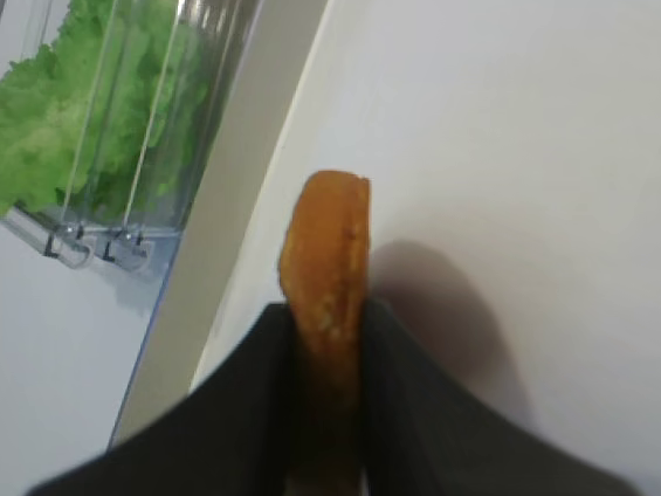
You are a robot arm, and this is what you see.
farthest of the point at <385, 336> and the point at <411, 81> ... the point at <411, 81>
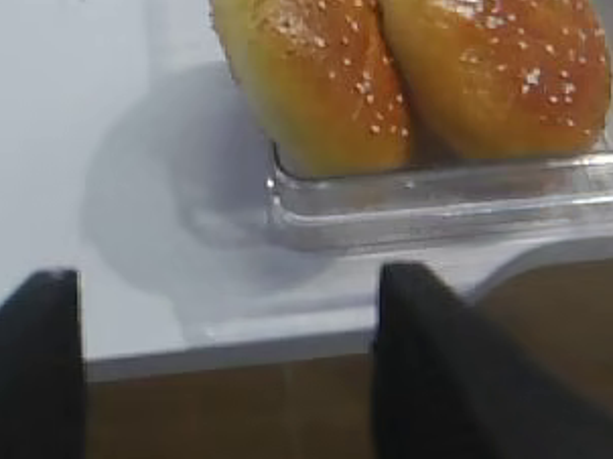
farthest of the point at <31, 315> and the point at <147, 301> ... the point at <147, 301>
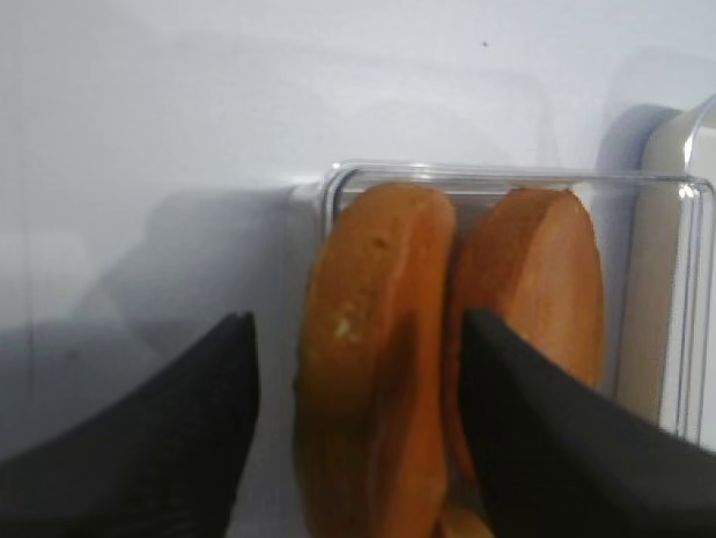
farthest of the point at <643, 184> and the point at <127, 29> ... the point at <643, 184>
